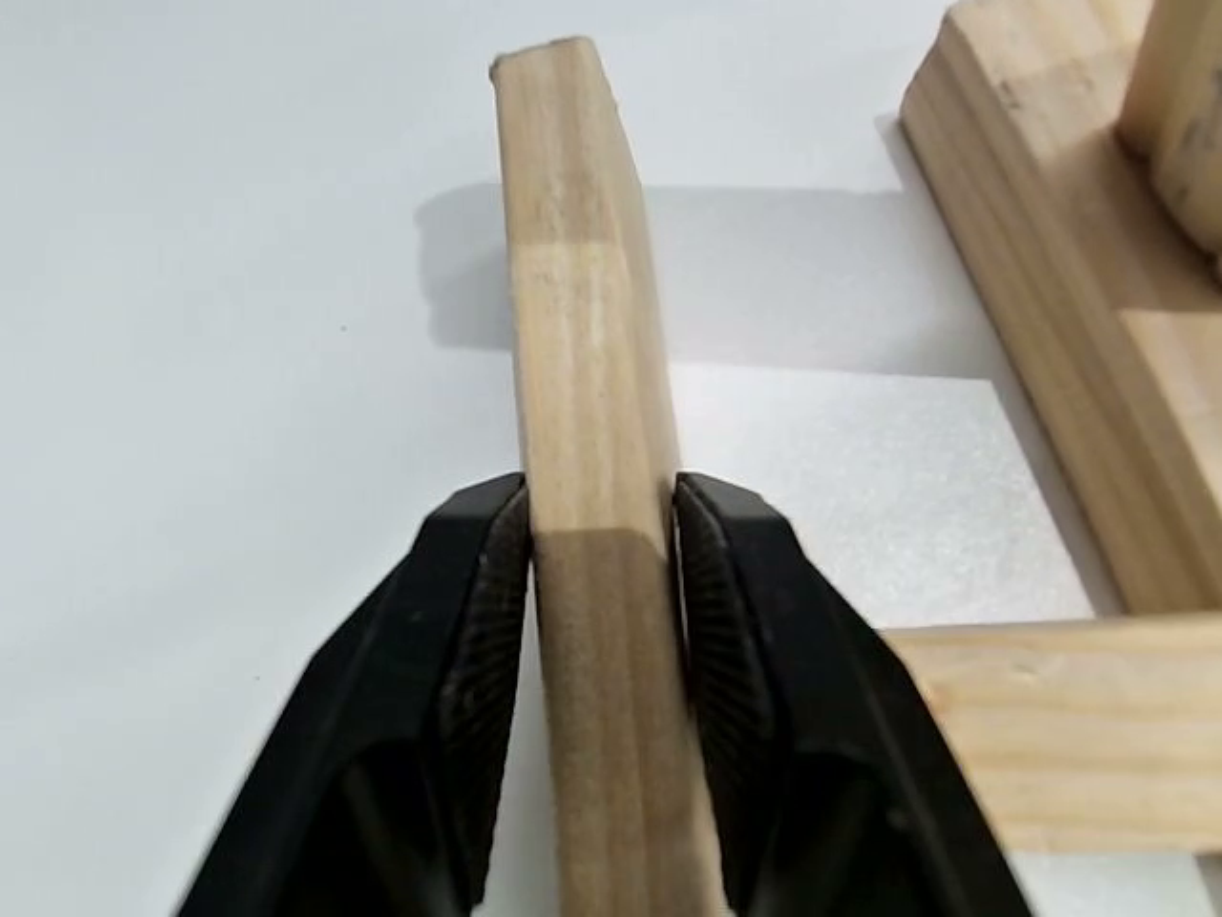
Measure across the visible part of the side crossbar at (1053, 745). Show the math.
Physical size ≈ 3.0 cm
Edge pixels: (1053, 623), (1053, 851)
Size in pixels = 851 − 623 = 228 px
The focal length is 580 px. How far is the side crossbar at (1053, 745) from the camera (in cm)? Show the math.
Depth = focal length × physical size / size in pixels = 580 × 3.0 / 228 = 7.6 cm
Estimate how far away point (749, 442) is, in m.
0.116
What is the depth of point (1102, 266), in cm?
9.1
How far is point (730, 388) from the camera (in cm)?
11.9
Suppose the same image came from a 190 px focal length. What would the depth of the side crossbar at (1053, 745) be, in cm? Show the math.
Depth = focal length × physical size / size in pixels = 190 × 3.0 / 228 = 2.5 cm
